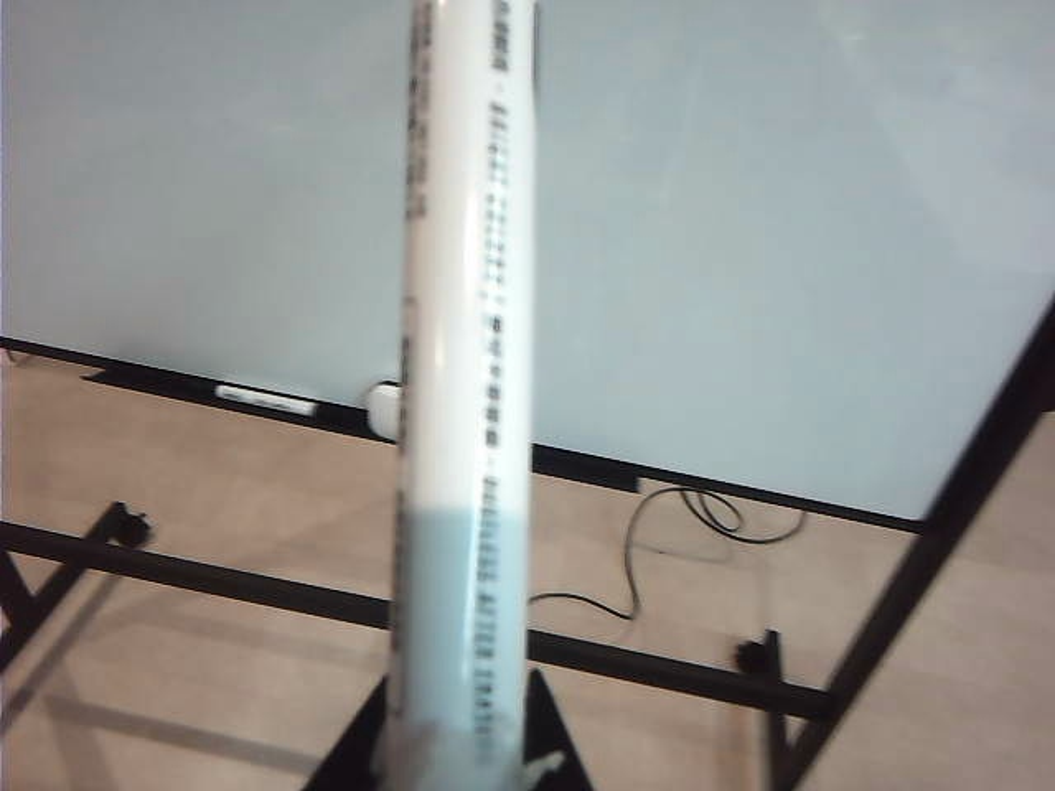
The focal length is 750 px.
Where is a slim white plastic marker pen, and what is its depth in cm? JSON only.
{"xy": [488, 462], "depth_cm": 8.0}
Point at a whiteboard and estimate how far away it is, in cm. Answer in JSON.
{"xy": [797, 193], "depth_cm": 57.3}
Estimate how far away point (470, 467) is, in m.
0.08
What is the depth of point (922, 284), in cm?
59.8
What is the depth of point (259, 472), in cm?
163.9
